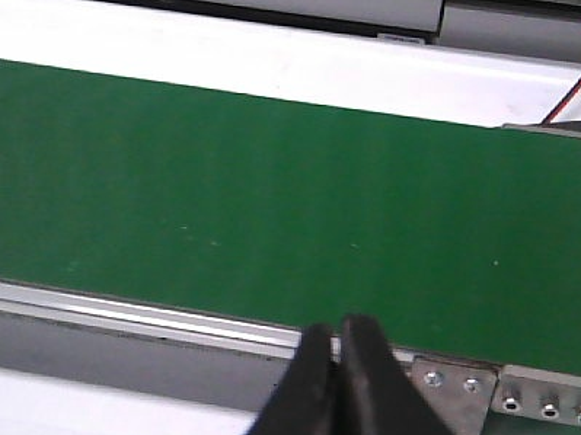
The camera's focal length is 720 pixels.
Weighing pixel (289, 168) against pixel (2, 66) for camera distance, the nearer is pixel (289, 168).
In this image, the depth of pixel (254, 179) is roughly 0.354 meters.
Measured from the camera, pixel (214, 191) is 0.349 meters away.
